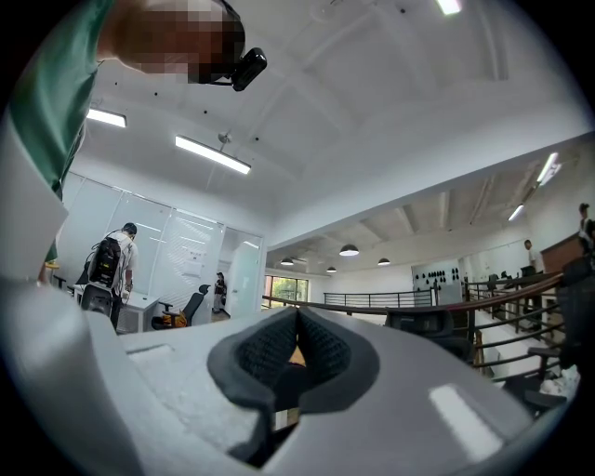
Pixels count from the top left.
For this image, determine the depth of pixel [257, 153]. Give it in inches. 100.4 inches.
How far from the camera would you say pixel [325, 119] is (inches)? 80.0 inches.
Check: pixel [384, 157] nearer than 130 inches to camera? Yes.
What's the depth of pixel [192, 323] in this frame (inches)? 74.9 inches.
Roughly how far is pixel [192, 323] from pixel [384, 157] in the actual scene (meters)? 4.085 meters.
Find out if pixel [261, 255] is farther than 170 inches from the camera No.
